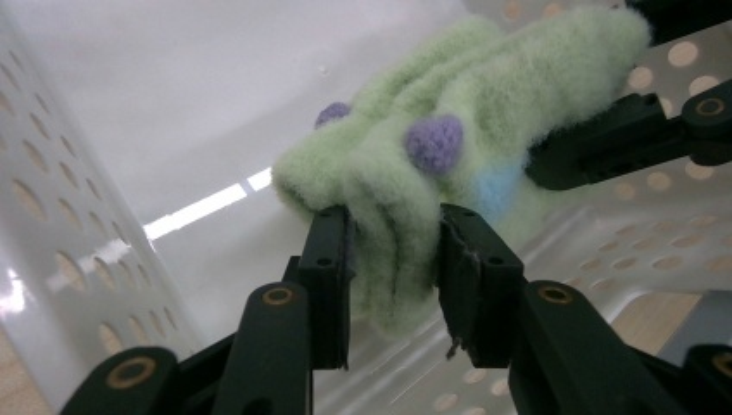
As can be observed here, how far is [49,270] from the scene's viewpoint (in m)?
0.066

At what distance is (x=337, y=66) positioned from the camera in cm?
17.0

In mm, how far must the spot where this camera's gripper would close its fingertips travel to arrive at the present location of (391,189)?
30

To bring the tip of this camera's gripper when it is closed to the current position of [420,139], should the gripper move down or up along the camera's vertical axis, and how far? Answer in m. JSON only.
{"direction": "up", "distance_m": 0.023}

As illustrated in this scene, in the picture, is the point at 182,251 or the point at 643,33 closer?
the point at 643,33

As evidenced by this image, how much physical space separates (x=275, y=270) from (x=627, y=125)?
0.397ft

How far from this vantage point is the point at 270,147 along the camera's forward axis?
0.504 feet

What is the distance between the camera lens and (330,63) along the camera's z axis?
0.556ft

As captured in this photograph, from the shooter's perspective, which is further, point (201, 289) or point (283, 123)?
point (283, 123)

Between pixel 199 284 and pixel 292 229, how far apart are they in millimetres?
39

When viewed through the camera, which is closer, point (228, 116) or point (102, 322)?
point (102, 322)

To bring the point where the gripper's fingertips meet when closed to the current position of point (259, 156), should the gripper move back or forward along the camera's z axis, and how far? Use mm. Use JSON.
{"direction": "forward", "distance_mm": 38}

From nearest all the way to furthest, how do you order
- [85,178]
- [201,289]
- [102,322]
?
[102,322] < [85,178] < [201,289]

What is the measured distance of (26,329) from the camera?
2.28 inches

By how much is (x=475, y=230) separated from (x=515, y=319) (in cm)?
2.0

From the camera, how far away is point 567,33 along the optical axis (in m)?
0.091

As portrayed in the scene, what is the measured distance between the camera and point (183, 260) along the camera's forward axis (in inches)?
5.36

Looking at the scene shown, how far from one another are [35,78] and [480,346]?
16.0 cm

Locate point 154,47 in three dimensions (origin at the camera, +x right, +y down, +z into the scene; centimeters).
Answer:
(-8.4, -6.4, 14.8)

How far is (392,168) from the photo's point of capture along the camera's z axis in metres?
0.086

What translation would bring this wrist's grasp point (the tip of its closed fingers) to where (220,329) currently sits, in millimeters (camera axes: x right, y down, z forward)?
(-62, 36, 21)

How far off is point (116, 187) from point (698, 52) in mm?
221

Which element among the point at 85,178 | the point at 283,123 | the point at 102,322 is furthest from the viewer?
the point at 283,123

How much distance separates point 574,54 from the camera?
91mm

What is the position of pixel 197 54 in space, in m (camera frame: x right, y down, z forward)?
(-0.069, -0.063, 0.152)

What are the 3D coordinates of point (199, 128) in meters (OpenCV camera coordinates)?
(-0.066, -0.031, 0.147)
